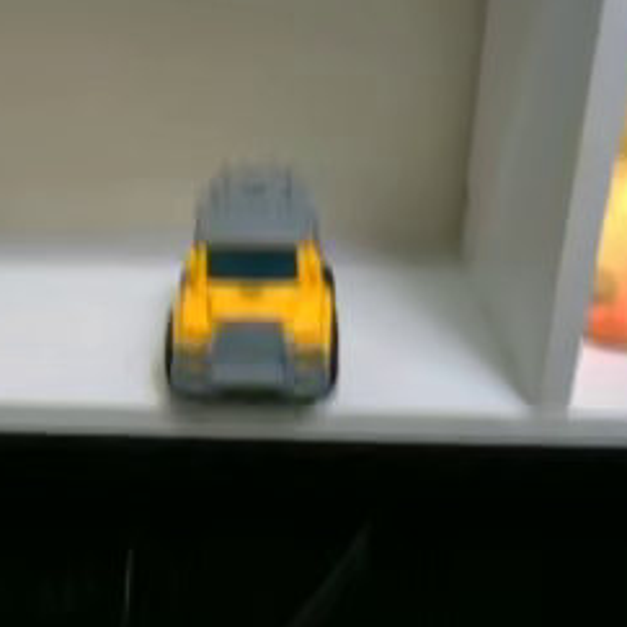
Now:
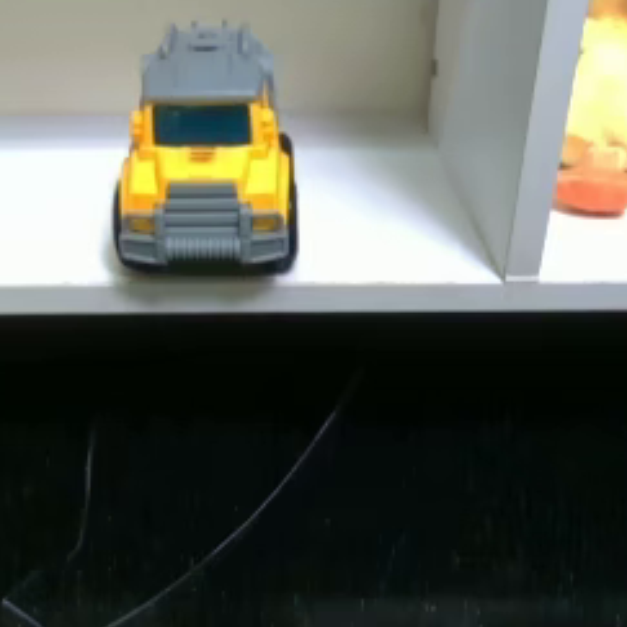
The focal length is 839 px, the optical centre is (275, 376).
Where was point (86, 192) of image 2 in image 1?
[137, 314]
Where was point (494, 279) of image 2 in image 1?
[525, 412]
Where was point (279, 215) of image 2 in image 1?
[322, 350]
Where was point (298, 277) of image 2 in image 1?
[336, 404]
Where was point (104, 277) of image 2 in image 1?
[153, 399]
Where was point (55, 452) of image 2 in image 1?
[95, 560]
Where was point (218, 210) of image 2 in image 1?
[264, 344]
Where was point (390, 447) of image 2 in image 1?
[422, 565]
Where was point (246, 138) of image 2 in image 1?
[292, 277]
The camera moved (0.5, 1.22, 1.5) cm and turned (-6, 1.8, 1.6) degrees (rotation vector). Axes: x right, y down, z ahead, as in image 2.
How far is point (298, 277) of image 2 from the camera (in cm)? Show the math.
Same point in image 1: (336, 404)
Lens distortion: small
Without the rotation = (336, 404) rotated by (6, -1.8, -1.6) degrees = (309, 315)
Disparity in y = 315 - 277 = 38 px
Pixels from centre = 315 - 376 = -61 px
Depth = (focal length * move down - pixels from centre * move ahead) / disparity = (839 * 1.22 - (-61) * 1.5) / 38 = (1023.58 - (-91.5)) / 38 = 1115.08 / 38 = 29.3 cm
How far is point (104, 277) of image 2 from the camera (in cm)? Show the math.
Same point in image 1: (153, 399)
Lens distortion: small
Without the rotation = (153, 399) rotated by (6, -1.8, -1.6) degrees = (125, 315)
Disparity in y = 315 - 277 = 38 px
Pixels from centre = 315 - 376 = -61 px
Depth = (focal length * move down - pixels from centre * move ahead) / disparity = (839 * 1.22 - (-61) * 1.5) / 38 = (1023.58 - (-91.5)) / 38 = 1115.08 / 38 = 29.3 cm
